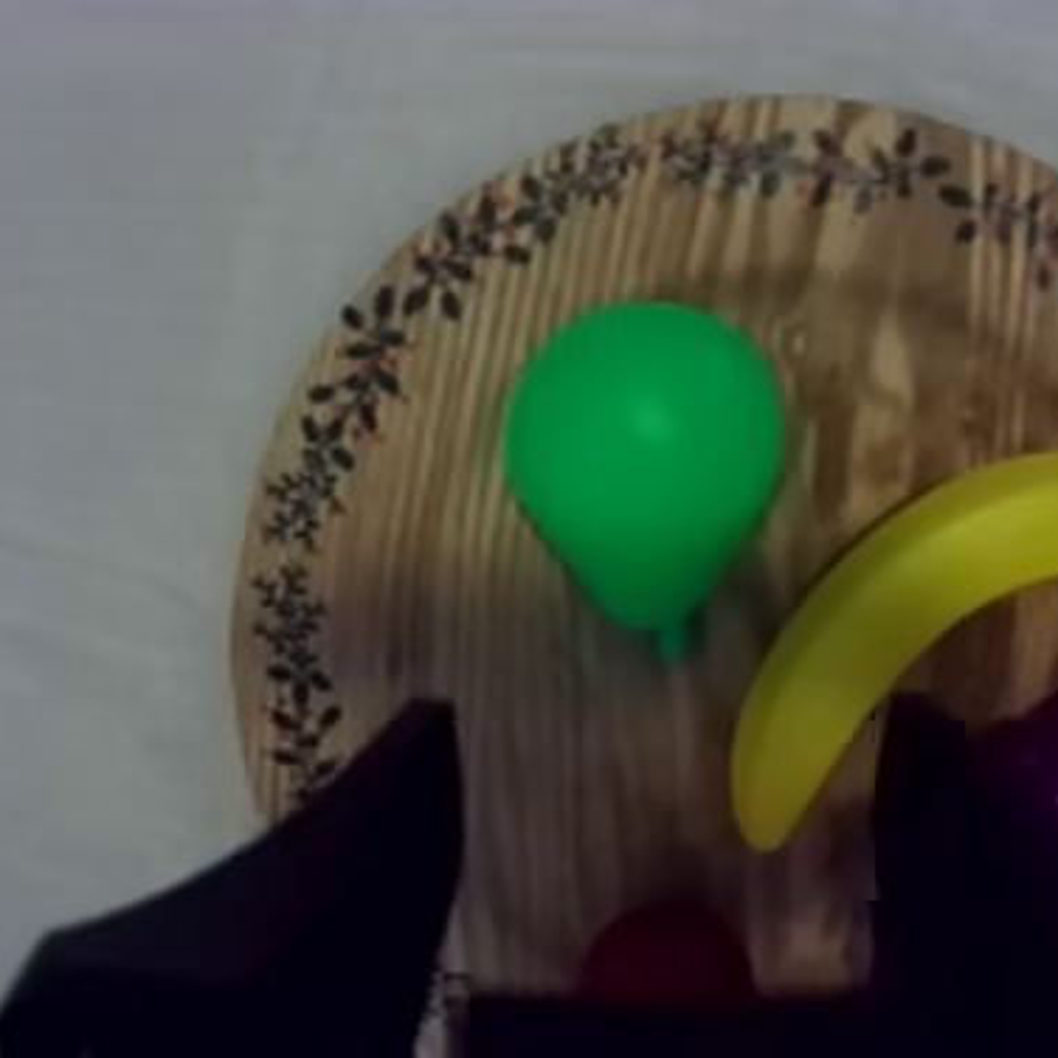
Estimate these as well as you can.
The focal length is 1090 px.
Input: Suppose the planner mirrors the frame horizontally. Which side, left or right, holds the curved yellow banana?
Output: Left.
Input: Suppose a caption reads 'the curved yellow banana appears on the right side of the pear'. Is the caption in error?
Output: No.
